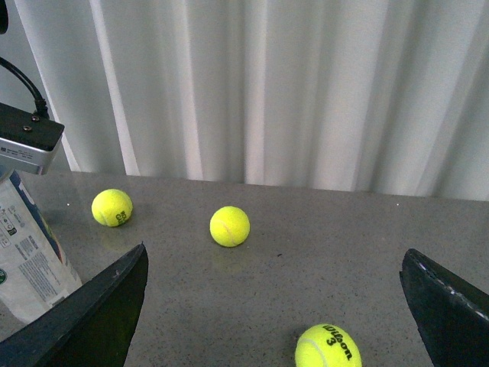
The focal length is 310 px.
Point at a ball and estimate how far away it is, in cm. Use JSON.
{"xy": [328, 347], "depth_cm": 30.9}
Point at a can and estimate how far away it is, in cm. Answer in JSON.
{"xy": [30, 268], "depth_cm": 31.2}
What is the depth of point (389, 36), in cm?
53.8
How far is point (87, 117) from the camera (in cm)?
70.1
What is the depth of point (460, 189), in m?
0.682
